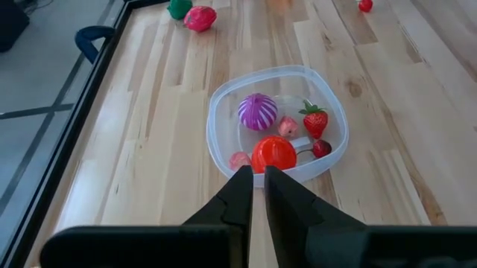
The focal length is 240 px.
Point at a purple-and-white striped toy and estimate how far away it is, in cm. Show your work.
Pixel: (257, 108)
Edge pixels: (238, 112), (276, 112)
Apparent size = 276 − 238 = 38 px
True size ≈ 5.3 cm
Distance from the camera = focal length × true size ÷ apparent size = 240 × 5.3 ÷ 38 = 33.5 cm
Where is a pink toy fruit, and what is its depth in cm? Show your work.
Pixel: (287, 126)
Edge pixels: (278, 124), (296, 129)
Apparent size = √((296 − 278)² + (129 − 124)²) = 19 px
True size ≈ 2.5 cm
Distance from the camera = focal length × true size ÷ apparent size = 240 × 2.5 ÷ 19 = 31.6 cm
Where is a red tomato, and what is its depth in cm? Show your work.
Pixel: (273, 151)
Edge pixels: (252, 156), (294, 150)
Apparent size = √((294 − 252)² + (156 − 150)²) = 42 px
True size ≈ 5.3 cm
Distance from the camera = focal length × true size ÷ apparent size = 240 × 5.3 ÷ 42 = 30.3 cm
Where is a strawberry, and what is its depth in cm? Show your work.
Pixel: (315, 120)
Edge pixels: (306, 129), (317, 107)
Apparent size = √((317 − 306)² + (129 − 107)²) = 25 px
True size ≈ 3.4 cm
Distance from the camera = focal length × true size ÷ apparent size = 240 × 3.4 ÷ 25 = 32.6 cm
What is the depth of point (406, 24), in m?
0.43
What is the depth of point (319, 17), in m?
0.49
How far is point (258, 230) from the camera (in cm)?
28.4
